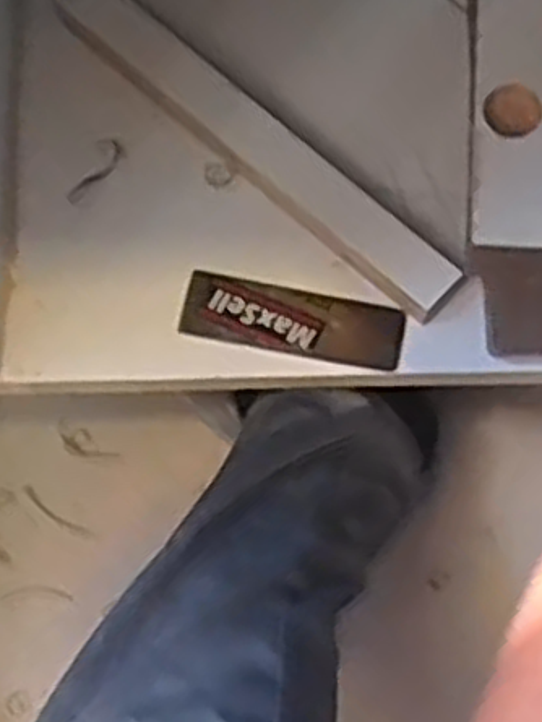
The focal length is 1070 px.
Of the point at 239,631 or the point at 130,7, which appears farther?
the point at 130,7

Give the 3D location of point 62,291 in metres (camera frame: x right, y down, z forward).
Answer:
(-0.125, -0.040, 0.664)

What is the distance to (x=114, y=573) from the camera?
2.435ft

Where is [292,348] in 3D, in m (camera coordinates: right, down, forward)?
(0.013, -0.007, 0.647)

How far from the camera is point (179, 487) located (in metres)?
0.756

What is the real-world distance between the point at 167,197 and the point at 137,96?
0.071 metres

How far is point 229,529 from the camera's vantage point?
578mm

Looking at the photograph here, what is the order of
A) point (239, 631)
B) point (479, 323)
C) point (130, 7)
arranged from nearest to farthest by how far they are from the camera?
point (239, 631) → point (479, 323) → point (130, 7)

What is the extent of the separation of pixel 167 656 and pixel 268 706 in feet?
0.181

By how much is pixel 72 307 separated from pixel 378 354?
0.187 metres

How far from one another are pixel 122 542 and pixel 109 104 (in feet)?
0.953

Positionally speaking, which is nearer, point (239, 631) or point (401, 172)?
point (239, 631)

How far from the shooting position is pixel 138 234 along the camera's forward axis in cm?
67.6

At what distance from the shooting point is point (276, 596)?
529 mm

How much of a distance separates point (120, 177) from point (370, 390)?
20.5cm

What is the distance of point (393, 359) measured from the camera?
0.646m

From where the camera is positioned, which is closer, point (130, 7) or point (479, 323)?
point (479, 323)

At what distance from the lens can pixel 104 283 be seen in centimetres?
66.6

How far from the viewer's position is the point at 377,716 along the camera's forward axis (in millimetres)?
679

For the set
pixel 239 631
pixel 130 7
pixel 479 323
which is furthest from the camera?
pixel 130 7

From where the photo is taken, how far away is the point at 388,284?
2.128ft

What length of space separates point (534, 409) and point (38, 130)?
14.97 inches

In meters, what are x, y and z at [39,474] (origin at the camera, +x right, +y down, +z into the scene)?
(-0.166, 0.083, 0.772)
